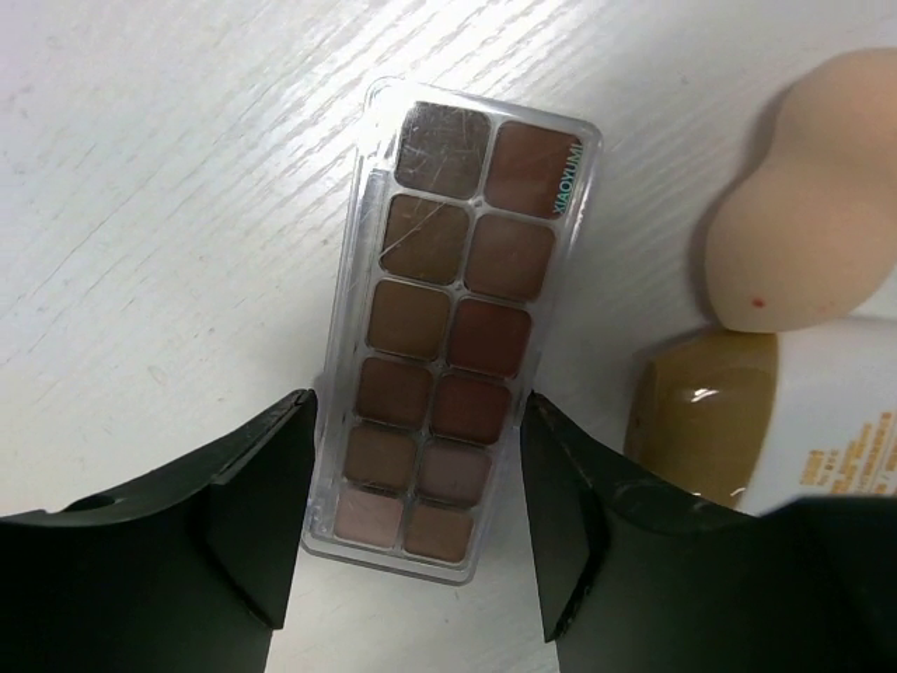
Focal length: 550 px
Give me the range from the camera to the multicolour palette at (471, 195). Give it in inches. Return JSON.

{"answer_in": 5.1}

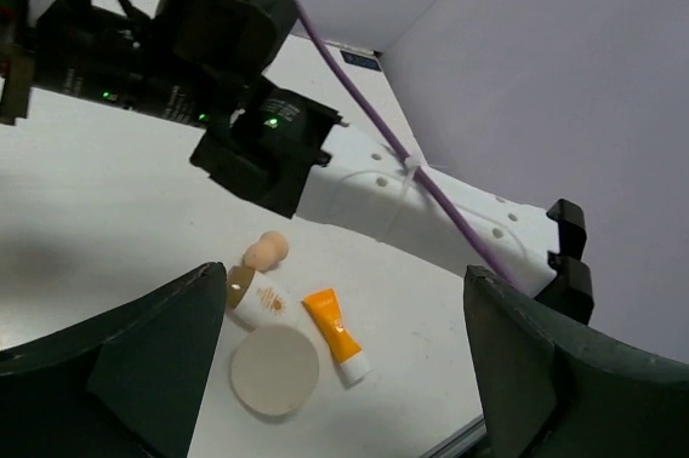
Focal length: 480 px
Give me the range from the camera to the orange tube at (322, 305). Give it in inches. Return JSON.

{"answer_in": 22.9}

